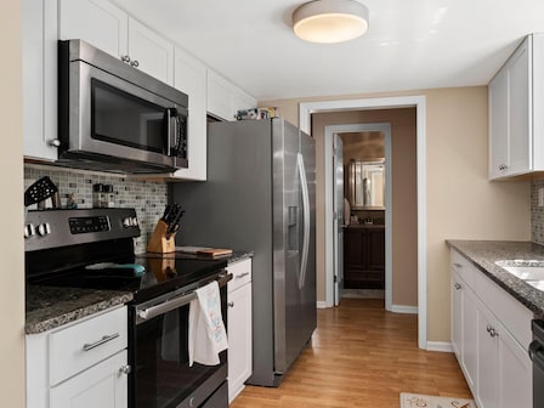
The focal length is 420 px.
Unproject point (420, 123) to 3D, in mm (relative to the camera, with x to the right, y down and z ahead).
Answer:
(1278, -691, 3538)

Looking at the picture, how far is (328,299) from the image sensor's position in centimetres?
483

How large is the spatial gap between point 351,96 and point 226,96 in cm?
117

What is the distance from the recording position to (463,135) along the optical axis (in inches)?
136

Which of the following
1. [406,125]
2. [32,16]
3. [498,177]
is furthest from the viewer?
[406,125]

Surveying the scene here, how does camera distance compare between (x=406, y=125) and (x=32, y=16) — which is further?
(x=406, y=125)

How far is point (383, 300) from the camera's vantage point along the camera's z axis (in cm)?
515

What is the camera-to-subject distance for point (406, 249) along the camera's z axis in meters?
4.65

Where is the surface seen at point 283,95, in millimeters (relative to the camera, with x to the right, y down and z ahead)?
(113, -986, 3851)

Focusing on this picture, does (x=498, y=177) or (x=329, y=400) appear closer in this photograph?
(x=329, y=400)

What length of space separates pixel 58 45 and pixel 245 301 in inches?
68.1

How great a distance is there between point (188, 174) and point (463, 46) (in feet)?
6.23

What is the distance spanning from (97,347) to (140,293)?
0.80 ft

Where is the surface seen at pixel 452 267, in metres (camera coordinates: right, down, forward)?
(1.47, 0.52, 3.33)

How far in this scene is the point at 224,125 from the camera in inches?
114

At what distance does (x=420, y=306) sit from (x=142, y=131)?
8.73 ft

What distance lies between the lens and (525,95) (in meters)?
2.51

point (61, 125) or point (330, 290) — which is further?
point (330, 290)

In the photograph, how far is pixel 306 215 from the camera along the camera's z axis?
329cm

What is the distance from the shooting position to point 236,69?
313 cm

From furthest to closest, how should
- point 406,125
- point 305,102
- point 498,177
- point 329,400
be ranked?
point 406,125, point 305,102, point 498,177, point 329,400

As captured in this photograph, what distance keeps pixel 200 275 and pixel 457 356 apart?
2.17 metres

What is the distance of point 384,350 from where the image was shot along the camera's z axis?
3.44 meters
